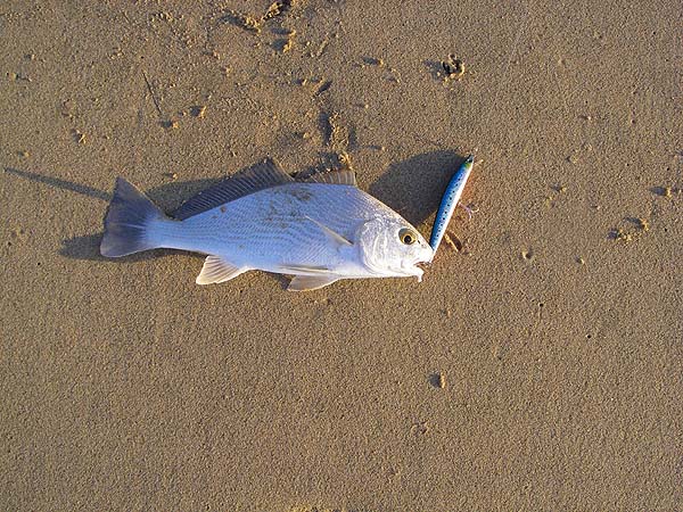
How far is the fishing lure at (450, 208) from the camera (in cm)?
71.3
